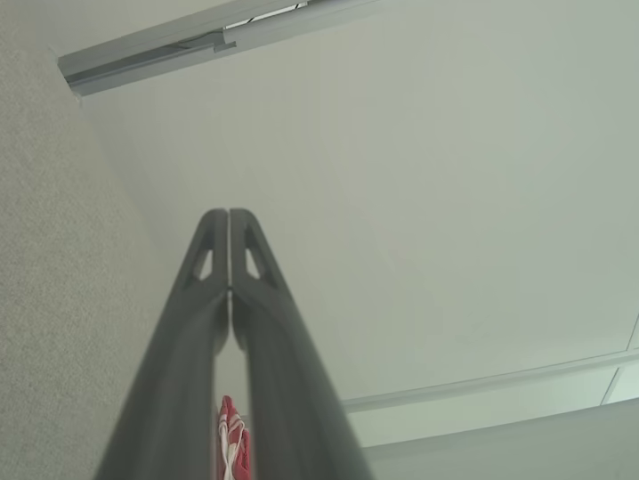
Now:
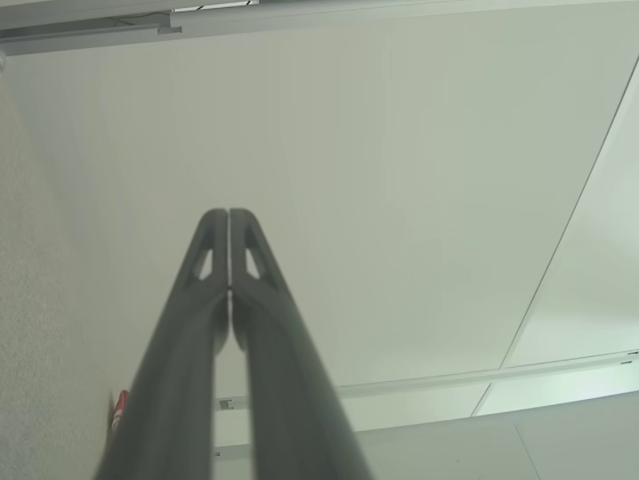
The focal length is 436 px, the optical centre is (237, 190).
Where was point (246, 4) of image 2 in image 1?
[295, 7]
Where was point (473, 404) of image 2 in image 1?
[602, 392]
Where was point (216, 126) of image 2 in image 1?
[282, 130]
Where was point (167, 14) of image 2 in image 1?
[221, 32]
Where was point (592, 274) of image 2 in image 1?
out of view
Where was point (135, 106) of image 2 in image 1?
[203, 123]
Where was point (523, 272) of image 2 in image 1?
out of view
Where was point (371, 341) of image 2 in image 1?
[474, 332]
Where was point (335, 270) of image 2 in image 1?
[425, 260]
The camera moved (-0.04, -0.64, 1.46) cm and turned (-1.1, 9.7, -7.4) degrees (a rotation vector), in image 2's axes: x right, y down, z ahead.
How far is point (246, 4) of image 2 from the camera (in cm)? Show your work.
Same point in image 1: (295, 7)
Lens distortion: small
With the camera's turn undone = (295, 7) rotated by (1.1, -9.7, 7.4) degrees = (245, 4)
Shift in x = 245 - 246 = -1 px, too small to triangulate
Depth: about 62.6 cm
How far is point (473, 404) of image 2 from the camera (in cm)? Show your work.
Same point in image 1: (602, 392)
Lens distortion: too large to triangulate
Depth: about 131.2 cm
